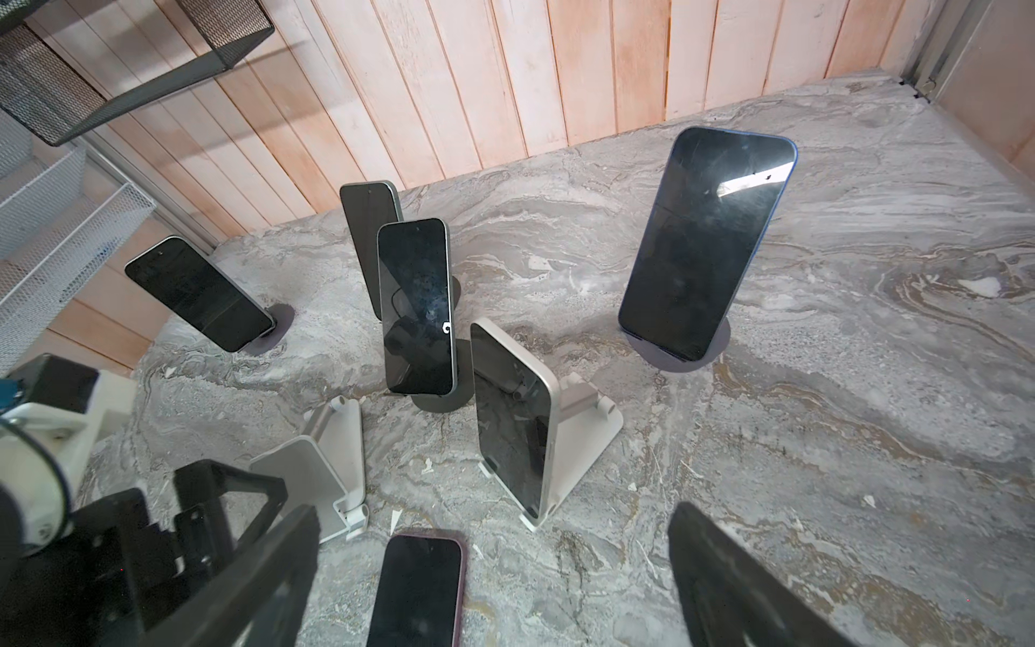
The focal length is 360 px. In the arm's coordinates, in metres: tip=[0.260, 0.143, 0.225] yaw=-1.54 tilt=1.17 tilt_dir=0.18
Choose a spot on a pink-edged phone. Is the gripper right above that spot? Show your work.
Pink-edged phone: pixel (418, 605)
Spot straight below the gripper: (594, 587)
Offset right in the picture ≈ -0.130 m
Offset up in the picture ≈ -0.007 m
Picture right, in the arm's axes = (cos(yaw), sin(yaw)) = (cos(-1.54), sin(-1.54)) = (0.031, -1.000)
Picture up, in the arm's axes = (-sin(yaw), cos(yaw)) = (1.000, 0.031)
Move = offset right * picture right + offset up * picture up = -0.130 * (0.031, -1.000) + (-0.007) * (1.000, 0.031) = (-0.011, 0.130) m
Goal = tip + move = (0.260, 0.143) + (-0.011, 0.130) = (0.249, 0.273) m
Distance to move = sqrt((-0.011)^2 + 0.130^2) = 0.130 m
Lined up (within 0.02 m)? 0.130 >= 0.02, so no
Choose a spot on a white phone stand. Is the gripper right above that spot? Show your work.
White phone stand: pixel (318, 463)
Spot straight below the gripper: (594, 587)
Offset right in the picture ≈ -0.208 m
Offset up in the picture ≈ 0.083 m
Picture right, in the arm's axes = (cos(yaw), sin(yaw)) = (cos(-1.54), sin(-1.54)) = (0.031, -1.000)
Picture up, in the arm's axes = (-sin(yaw), cos(yaw)) = (1.000, 0.031)
Move = offset right * picture right + offset up * picture up = -0.208 * (0.031, -1.000) + 0.083 * (1.000, 0.031) = (0.077, 0.211) m
Goal = tip + move = (0.260, 0.143) + (0.077, 0.211) = (0.337, 0.354) m
Distance to move = sqrt(0.077^2 + 0.211^2) = 0.225 m
Lined up (within 0.02 m)? 0.225 >= 0.02, so no
